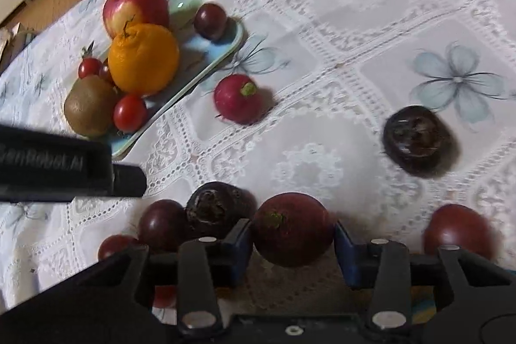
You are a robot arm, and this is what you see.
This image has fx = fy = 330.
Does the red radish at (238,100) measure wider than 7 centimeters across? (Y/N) N.
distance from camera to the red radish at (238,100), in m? The red radish at (238,100) lies at roughly 0.225 meters from the camera.
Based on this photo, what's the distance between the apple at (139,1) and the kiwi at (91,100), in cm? The direct distance between the apple at (139,1) and the kiwi at (91,100) works out to 10.6 centimeters.
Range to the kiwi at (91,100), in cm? Looking through the camera, the kiwi at (91,100) is about 24.9 centimeters away.
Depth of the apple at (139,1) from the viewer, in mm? The apple at (139,1) has a depth from the camera of 263 millimeters.
